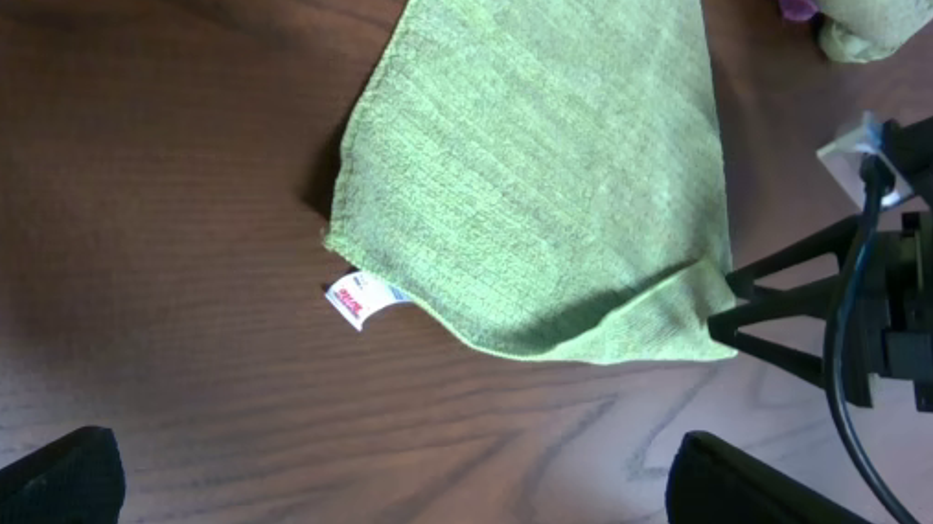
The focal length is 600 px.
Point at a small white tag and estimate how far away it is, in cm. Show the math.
Position in the image: (361, 293)
Edge pixels: (345, 318), (382, 281)
Size in pixels = sqrt((382 - 345)**2 + (318 - 281)**2) = 52 px
Actual size ~ 2.2 cm
Distance = focal length * actual size / size in pixels = 600 * 2.2 / 52 = 25.4 cm
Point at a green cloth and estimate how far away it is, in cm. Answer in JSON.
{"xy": [529, 205], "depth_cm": 30.7}
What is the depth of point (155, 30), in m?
0.21
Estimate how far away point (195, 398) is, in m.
0.22
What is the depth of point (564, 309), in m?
0.32
